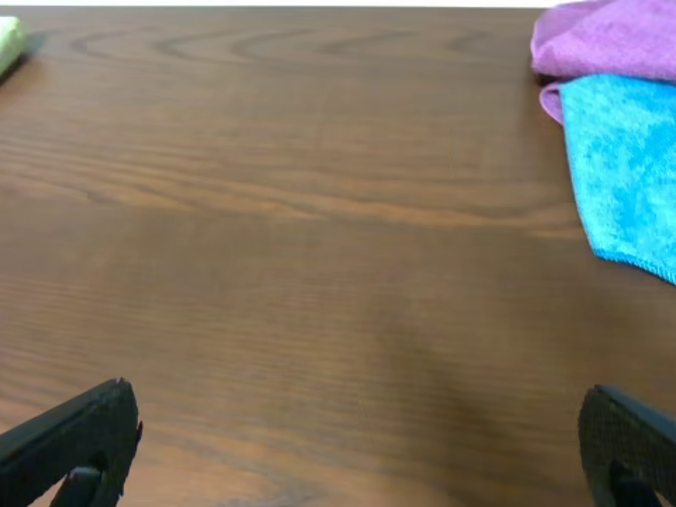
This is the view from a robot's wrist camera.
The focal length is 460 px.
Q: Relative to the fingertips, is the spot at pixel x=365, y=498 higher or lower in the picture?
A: lower
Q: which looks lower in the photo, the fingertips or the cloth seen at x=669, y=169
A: the fingertips
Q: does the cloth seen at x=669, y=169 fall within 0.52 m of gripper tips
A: yes
